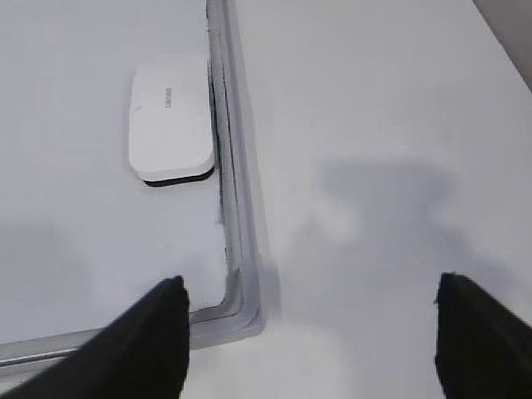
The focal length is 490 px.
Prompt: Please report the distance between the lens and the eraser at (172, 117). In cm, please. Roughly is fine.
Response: About 38 centimeters.

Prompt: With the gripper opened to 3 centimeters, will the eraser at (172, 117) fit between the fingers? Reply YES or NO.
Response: NO.

